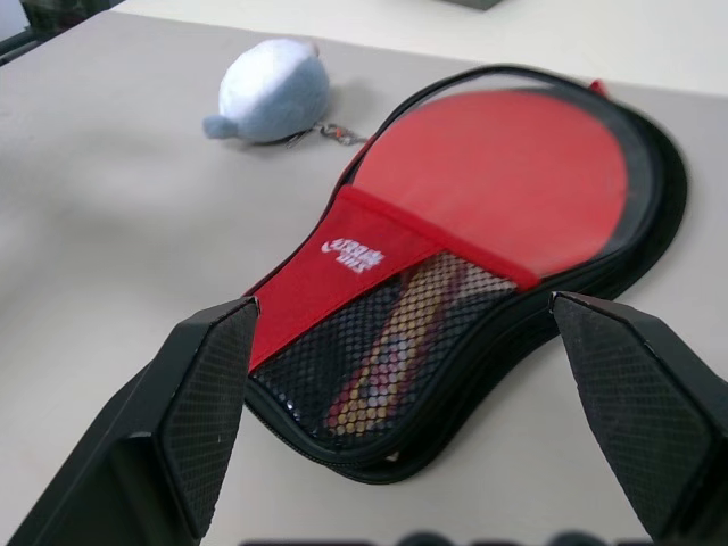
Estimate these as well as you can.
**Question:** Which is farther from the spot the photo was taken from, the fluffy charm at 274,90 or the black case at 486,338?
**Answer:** fluffy charm

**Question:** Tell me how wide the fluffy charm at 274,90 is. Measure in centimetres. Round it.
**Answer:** 8

